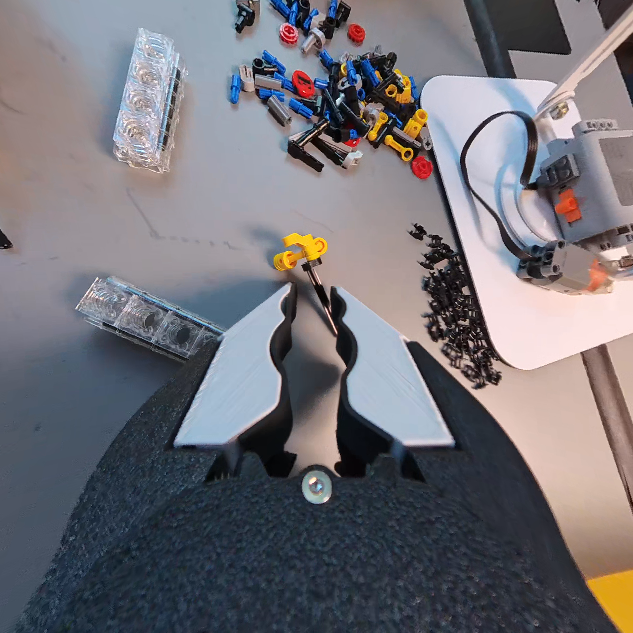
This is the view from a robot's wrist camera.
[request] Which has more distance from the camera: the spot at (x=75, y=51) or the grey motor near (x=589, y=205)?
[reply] the grey motor near (x=589, y=205)
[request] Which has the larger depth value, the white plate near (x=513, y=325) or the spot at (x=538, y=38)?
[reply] the spot at (x=538, y=38)
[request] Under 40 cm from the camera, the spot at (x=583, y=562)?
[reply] yep
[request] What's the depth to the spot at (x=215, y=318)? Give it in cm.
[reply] approx. 14.2 cm
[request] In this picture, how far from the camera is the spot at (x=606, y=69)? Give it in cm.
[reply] approx. 26.5 cm
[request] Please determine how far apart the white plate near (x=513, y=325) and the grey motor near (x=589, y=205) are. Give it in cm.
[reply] approx. 9.2 cm
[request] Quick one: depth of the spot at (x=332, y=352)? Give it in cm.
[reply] approx. 15.6 cm
